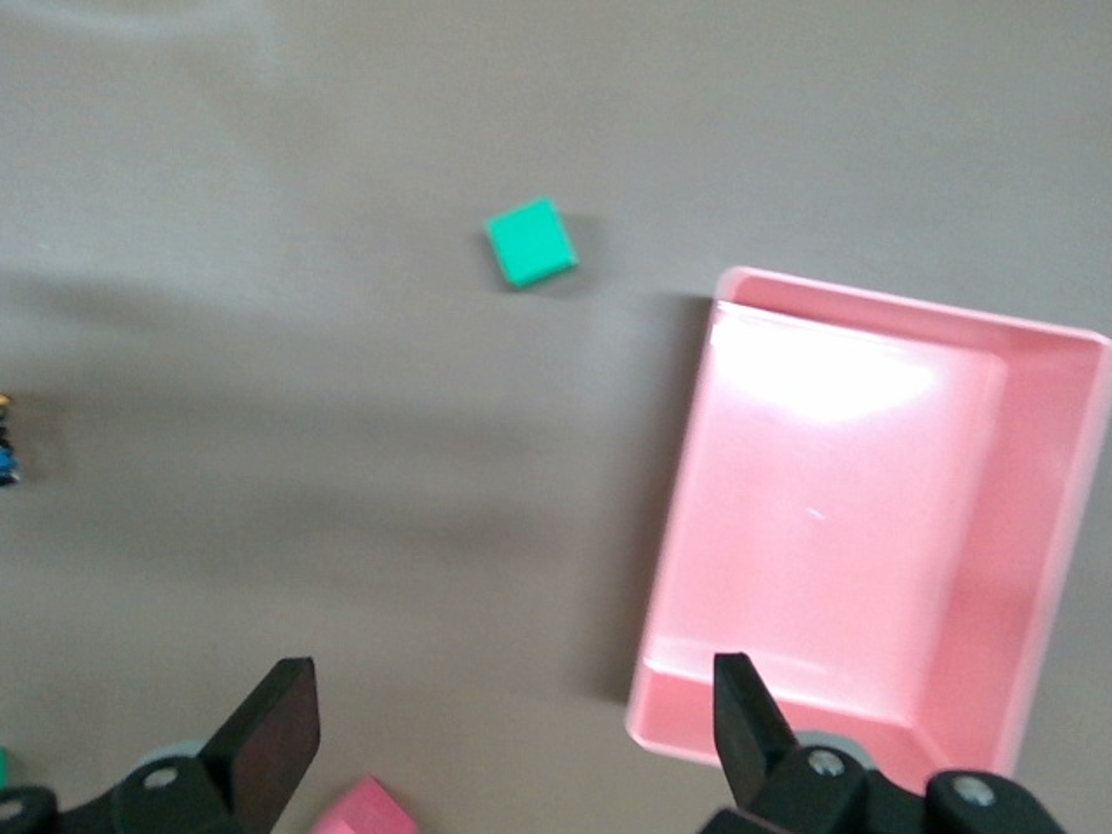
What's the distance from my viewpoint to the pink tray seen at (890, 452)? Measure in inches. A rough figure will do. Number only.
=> 20
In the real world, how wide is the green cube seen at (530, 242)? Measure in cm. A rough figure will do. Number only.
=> 5
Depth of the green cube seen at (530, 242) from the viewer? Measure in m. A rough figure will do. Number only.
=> 0.48
